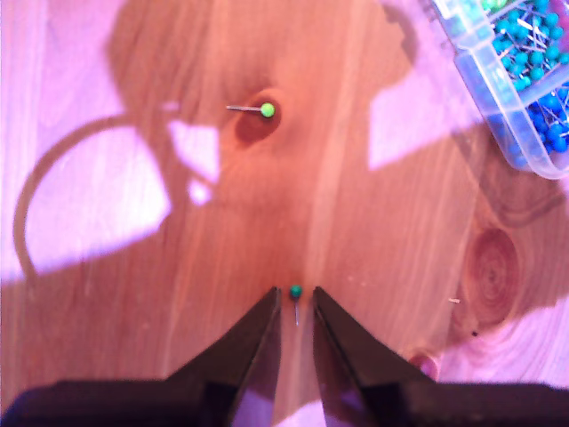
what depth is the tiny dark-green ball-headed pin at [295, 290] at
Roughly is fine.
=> I'd say 13 cm.
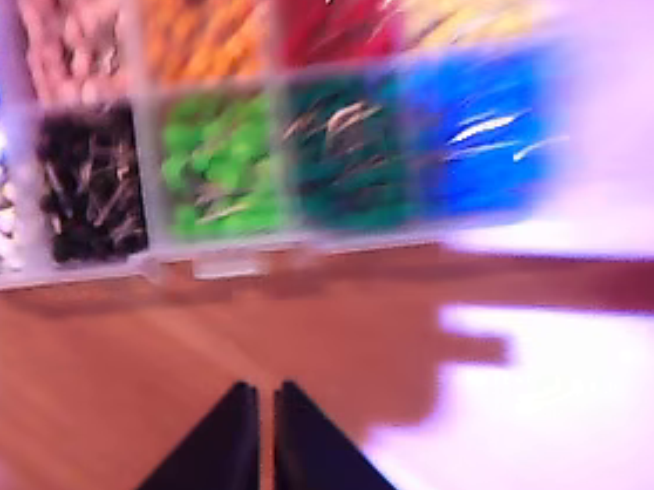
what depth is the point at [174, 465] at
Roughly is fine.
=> I'd say 11 cm.
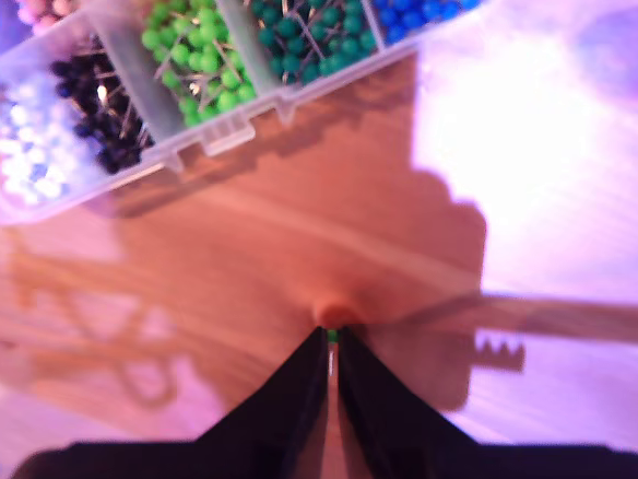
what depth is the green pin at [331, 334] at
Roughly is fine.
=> I'd say 13 cm.
